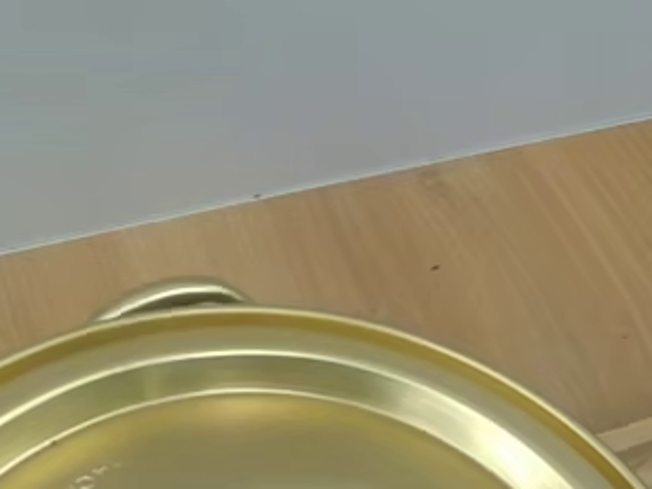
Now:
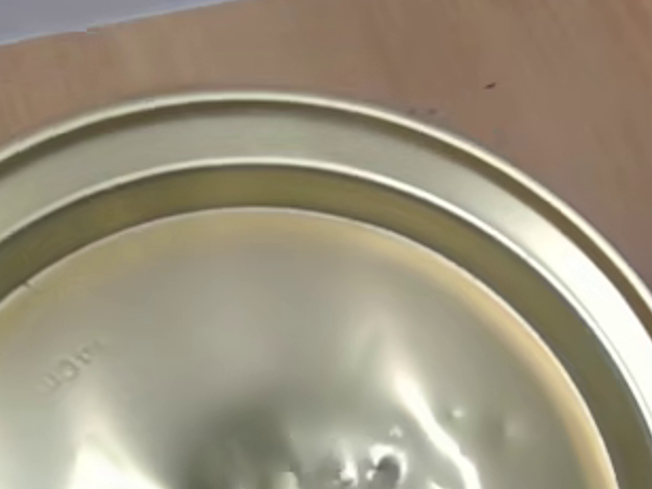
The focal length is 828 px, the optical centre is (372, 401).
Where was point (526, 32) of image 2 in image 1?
[462, 225]
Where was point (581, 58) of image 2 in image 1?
[509, 243]
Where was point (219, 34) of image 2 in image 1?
[207, 236]
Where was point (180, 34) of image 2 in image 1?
[175, 237]
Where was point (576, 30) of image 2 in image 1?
[504, 221]
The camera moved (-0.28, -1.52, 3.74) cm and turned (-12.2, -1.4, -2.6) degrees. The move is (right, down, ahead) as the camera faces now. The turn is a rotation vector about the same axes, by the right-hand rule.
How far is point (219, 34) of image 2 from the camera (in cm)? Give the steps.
Match in image 1: (207, 236)
Lens distortion: small
Without the rotation = (207, 236) rotated by (12.2, 1.4, 2.6) degrees = (230, 35)
Shift in x = 230 - 219 = 11 px
Pixels from centre = 230 - 372 = -142 px
Depth = (focal length * move right - pixels from centre * move ahead) / shift = (828 * (-0.28) - (-142) * 3.74) / 11 = (-231.84 - (-531.08)) / 11 = 299.24 / 11 = 27.2 cm
